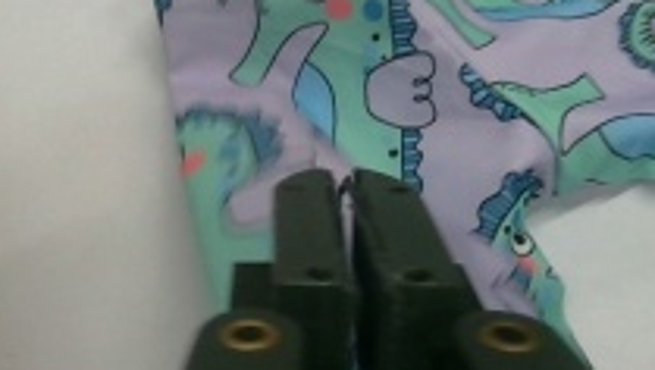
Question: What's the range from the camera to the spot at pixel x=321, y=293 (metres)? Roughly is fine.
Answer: Approximately 0.08 m

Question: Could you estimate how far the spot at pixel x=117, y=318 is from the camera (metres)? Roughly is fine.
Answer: Approximately 0.18 m

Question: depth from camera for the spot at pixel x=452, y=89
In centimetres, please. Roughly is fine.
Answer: Approximately 21 cm

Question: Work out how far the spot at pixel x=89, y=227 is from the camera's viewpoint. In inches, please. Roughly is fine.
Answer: Approximately 8 in

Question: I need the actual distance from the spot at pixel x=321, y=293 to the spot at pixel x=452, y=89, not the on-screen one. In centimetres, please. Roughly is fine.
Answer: Approximately 14 cm

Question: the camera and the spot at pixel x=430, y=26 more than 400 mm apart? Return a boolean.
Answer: False

